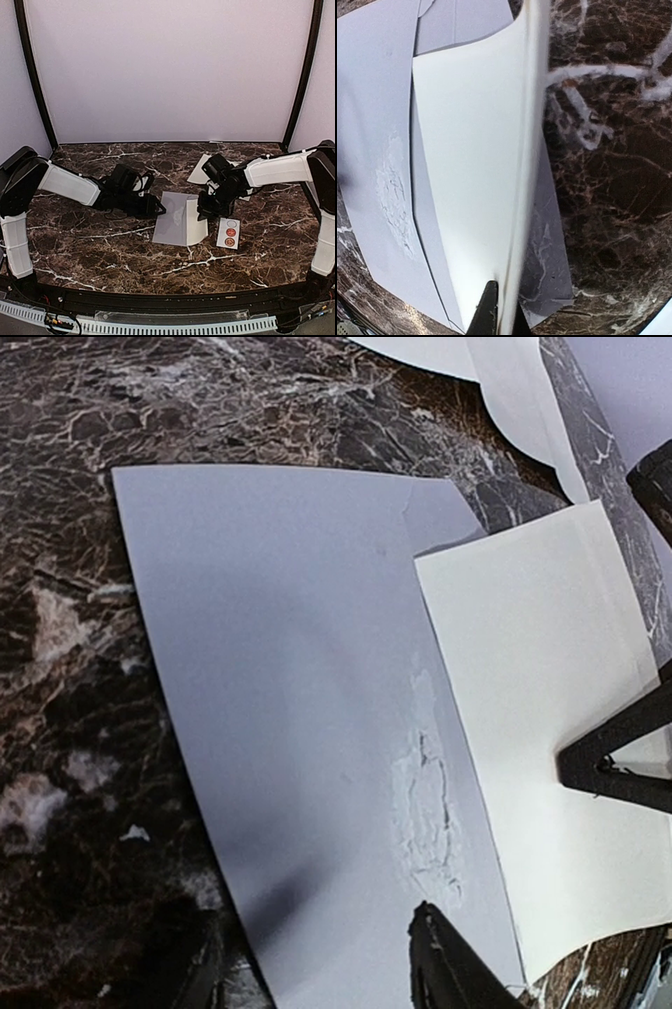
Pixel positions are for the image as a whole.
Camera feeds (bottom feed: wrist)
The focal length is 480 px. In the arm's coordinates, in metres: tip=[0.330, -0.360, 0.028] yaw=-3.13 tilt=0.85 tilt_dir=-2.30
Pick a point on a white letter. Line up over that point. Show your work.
White letter: pixel (543, 742)
Going straight down, the gripper lands at: (278, 911)
Gap right in the picture ≈ 0.111 m
Gap up in the picture ≈ 0.040 m
Picture right, in the arm's axes = (cos(yaw), sin(yaw)) = (cos(-3.13), sin(-3.13)) = (-1.000, -0.012)
Picture up, in the arm's axes = (-sin(yaw), cos(yaw)) = (0.012, -1.000)
Move = gap right * picture right + gap up * picture up = 0.111 * (-1.000, -0.012) + 0.040 * (0.012, -1.000) = (-0.111, -0.041) m
Goal = tip + move = (0.330, -0.360) + (-0.111, -0.041) = (0.219, -0.401) m
Distance to move = sqrt((-0.111)^2 + (-0.041)^2) = 0.118 m
Lined up before moving (within 0.02 m)? 0.118 >= 0.02, so no
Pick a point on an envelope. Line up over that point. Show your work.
Envelope: pixel (277, 702)
Going straight down, the gripper lands at: (278, 911)
Gap right in the picture ≈ 0.001 m
Gap up in the picture ≈ 0.051 m
Picture right, in the arm's axes = (cos(yaw), sin(yaw)) = (cos(-3.13), sin(-3.13)) = (-1.000, -0.012)
Picture up, in the arm's axes = (-sin(yaw), cos(yaw)) = (0.012, -1.000)
Move = gap right * picture right + gap up * picture up = 0.001 * (-1.000, -0.012) + 0.051 * (0.012, -1.000) = (0.000, -0.051) m
Goal = tip + move = (0.330, -0.360) + (0.000, -0.051) = (0.330, -0.411) m
Distance to move = sqrt(0.000^2 + (-0.051)^2) = 0.051 m
Lined up before moving (within 0.02 m)? 0.051 >= 0.02, so no
